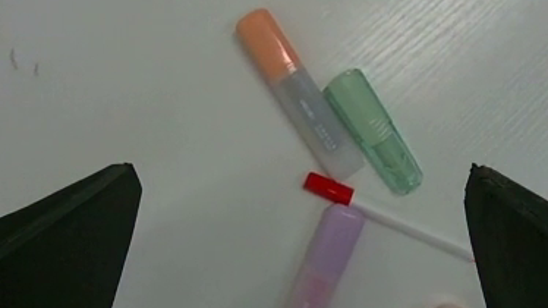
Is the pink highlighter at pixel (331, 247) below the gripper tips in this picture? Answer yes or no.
yes

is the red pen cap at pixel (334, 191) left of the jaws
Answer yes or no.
no

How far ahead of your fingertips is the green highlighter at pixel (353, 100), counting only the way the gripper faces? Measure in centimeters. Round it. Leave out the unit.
15

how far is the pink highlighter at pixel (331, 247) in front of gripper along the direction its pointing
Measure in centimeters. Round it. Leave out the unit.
8

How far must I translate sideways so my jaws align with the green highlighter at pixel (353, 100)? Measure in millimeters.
right: 27

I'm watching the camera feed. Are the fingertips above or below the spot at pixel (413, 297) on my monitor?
above

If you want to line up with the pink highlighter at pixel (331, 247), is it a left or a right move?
right

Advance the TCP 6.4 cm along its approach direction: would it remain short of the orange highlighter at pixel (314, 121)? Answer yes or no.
yes

